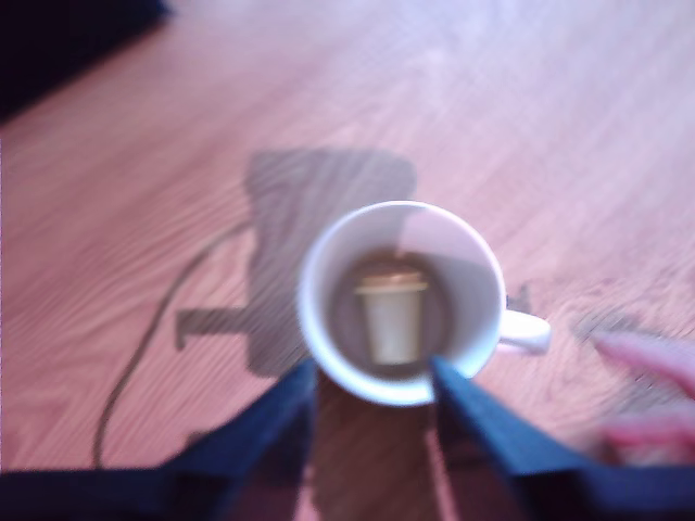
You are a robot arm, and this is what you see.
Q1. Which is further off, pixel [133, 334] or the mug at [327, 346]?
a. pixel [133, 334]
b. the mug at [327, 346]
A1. a. pixel [133, 334]

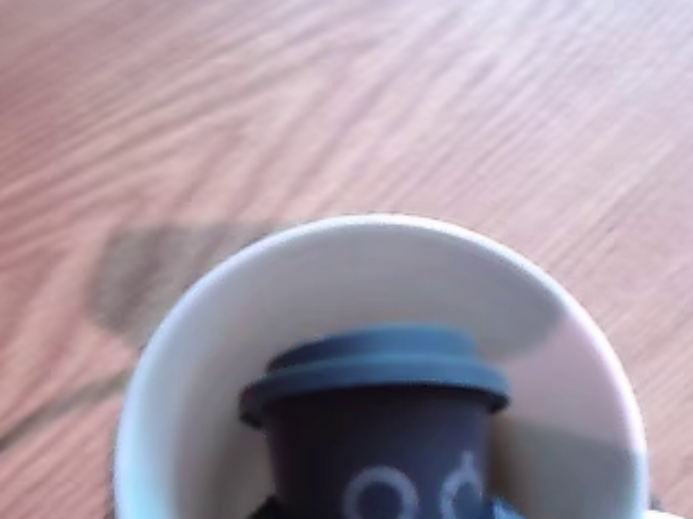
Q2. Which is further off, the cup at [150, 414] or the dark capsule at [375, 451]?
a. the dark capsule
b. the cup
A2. b. the cup

